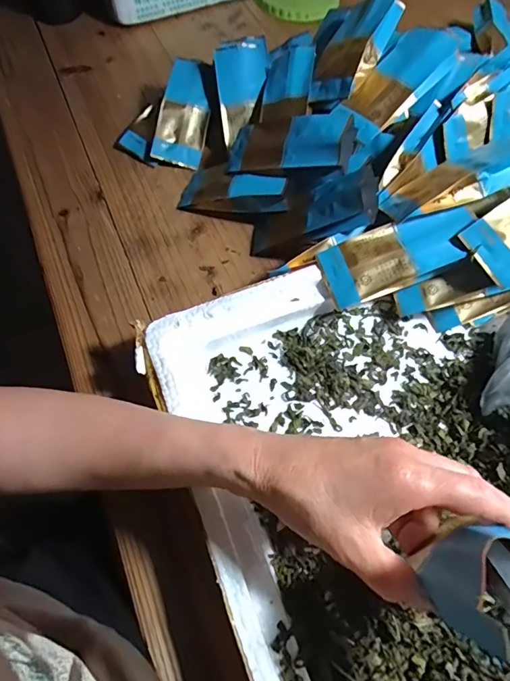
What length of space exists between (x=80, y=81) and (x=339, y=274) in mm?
507

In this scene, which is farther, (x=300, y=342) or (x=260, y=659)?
(x=300, y=342)

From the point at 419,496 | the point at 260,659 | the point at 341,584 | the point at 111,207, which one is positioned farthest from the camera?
the point at 111,207

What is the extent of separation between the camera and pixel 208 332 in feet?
1.20

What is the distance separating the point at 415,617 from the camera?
286 mm

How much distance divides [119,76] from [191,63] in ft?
0.65

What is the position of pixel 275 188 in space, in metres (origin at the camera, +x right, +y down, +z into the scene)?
(0.020, -0.146, 0.424)

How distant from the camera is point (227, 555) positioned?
0.929ft

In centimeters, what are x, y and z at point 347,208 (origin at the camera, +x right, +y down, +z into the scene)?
(8.0, -11.3, 37.8)

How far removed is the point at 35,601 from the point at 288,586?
0.16 metres

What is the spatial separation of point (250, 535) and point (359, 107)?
15.62 inches

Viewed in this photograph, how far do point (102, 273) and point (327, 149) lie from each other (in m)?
0.25

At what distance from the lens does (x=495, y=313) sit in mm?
381

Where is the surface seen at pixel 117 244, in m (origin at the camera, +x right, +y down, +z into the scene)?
(-0.144, -0.101, 0.460)

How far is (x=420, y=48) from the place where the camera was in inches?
16.65

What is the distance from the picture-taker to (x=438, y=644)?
10.85 inches

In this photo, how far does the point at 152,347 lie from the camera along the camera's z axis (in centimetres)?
34.9

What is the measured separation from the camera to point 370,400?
1.178 feet

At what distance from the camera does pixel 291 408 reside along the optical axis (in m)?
0.36

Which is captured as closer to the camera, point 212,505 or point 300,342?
point 212,505

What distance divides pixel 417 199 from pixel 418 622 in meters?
0.31

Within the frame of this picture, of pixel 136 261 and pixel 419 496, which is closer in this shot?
pixel 419 496

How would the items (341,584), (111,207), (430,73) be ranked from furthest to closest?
(111,207) → (430,73) → (341,584)
